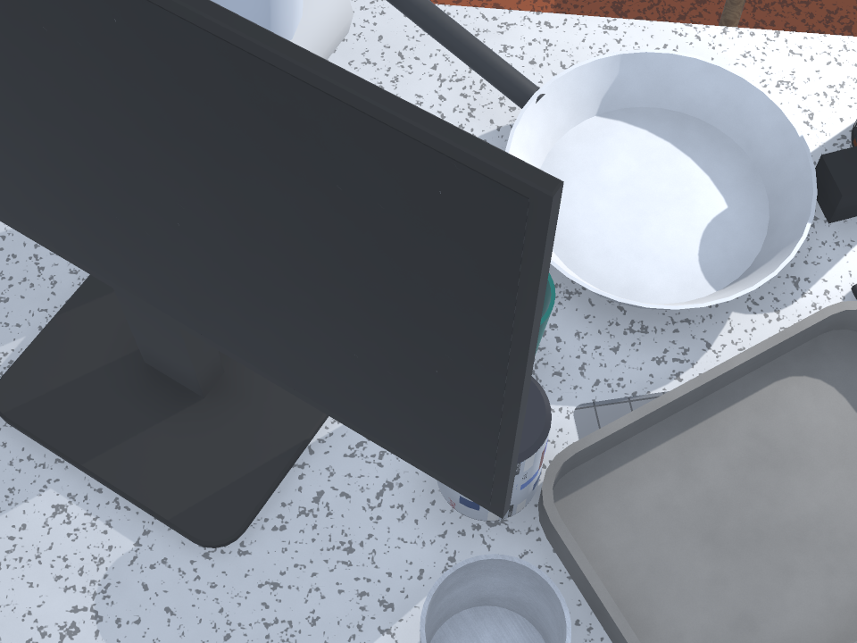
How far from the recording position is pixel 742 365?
0.956m

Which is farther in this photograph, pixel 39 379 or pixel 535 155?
pixel 535 155

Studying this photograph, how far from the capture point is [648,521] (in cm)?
92.8

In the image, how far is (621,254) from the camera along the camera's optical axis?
1.029 metres

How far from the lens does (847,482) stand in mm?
942

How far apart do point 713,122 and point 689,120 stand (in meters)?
0.020

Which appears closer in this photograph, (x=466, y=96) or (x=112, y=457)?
(x=112, y=457)

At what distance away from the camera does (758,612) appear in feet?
2.946

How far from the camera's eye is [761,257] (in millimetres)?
1019

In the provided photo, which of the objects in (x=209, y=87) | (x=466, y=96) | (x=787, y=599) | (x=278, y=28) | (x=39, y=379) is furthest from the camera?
(x=466, y=96)

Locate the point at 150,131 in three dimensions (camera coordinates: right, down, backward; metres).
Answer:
(-0.131, -0.089, -0.621)

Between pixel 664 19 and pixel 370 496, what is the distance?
1502 millimetres

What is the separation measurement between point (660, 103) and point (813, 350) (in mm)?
246

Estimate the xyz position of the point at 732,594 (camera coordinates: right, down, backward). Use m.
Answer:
(0.208, 0.186, -0.904)

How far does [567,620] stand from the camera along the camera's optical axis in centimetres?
79.0

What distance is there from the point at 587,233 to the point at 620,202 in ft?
0.133

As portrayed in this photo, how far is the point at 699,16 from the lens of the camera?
2231mm

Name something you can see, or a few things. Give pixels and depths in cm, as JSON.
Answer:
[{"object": "pan", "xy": [654, 169], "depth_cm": 106.6}]
